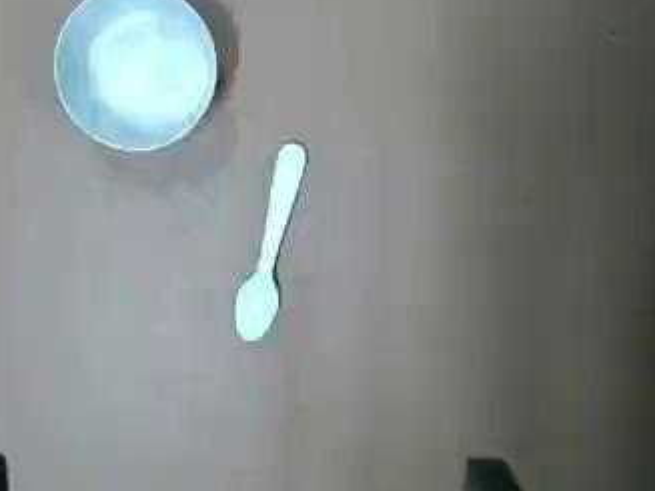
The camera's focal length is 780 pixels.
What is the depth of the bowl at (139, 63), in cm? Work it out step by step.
Physical size: about 12.1 cm
Opposite edges: (55, 67), (217, 67)
Size in pixels = 217 - 55 = 162 px
Depth = focal length * physical size / size in pixels = 780 * 12.1 / 162 = 58.3 cm
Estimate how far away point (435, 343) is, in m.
0.624
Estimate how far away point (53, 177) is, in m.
0.625
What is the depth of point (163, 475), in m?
0.655
